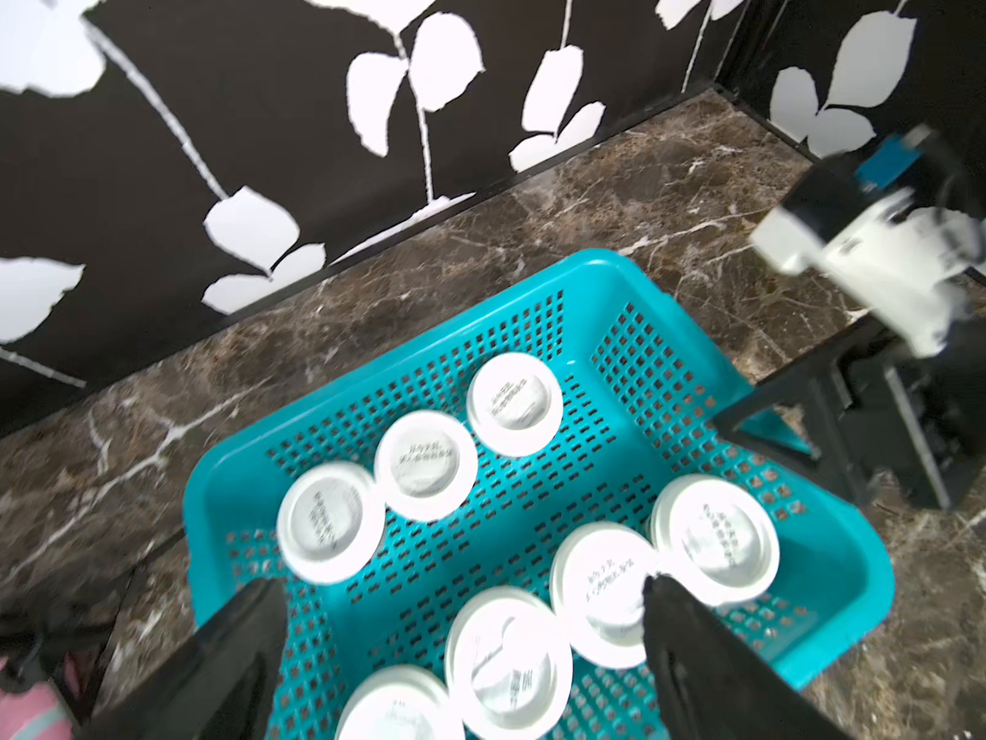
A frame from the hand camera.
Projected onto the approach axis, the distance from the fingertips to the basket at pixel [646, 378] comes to 22.2 cm.
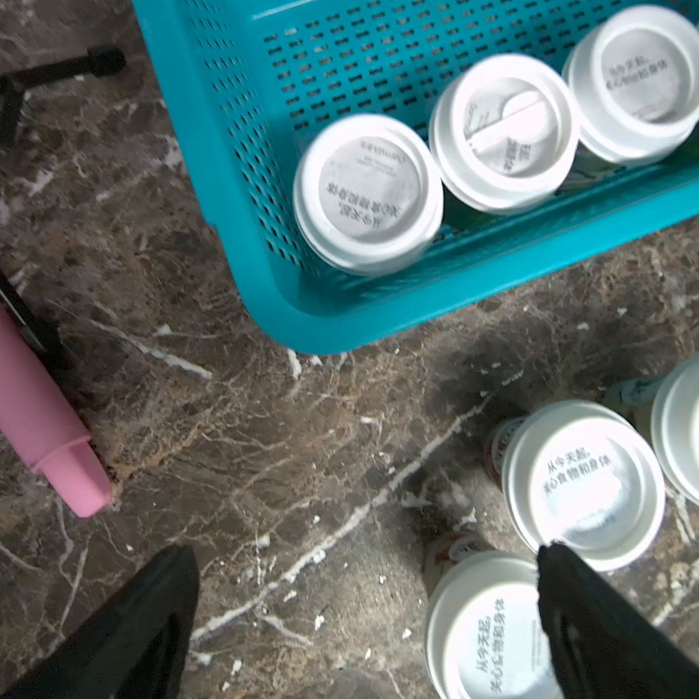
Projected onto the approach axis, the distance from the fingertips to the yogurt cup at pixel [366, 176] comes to 13.3 cm.
